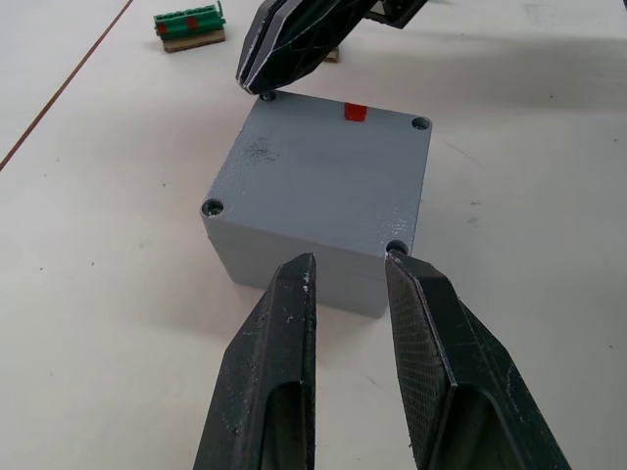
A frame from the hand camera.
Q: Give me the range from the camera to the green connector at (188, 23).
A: Maybe 259 mm.
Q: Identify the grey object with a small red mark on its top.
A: It is a grey box with a lid that has screw holes at its corners.
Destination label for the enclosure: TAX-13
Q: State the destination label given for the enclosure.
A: The destination label for the enclosure is TAX-13.
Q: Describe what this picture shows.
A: Dark gripper fingers are near a grey box on a pale surface, with a green part in the background and another dark gripper-like object above the box.
